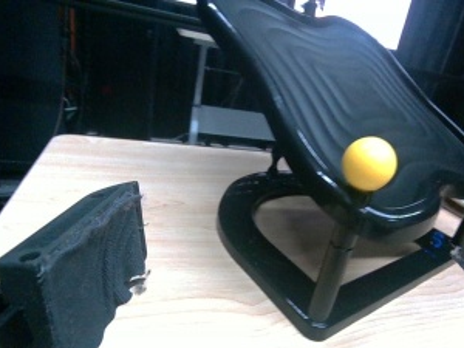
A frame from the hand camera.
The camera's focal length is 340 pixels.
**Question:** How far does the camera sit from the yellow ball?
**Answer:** About 0.188 m.

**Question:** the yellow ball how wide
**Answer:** About 0.030 m.

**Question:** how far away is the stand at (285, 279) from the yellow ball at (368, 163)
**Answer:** About 0.138 m.

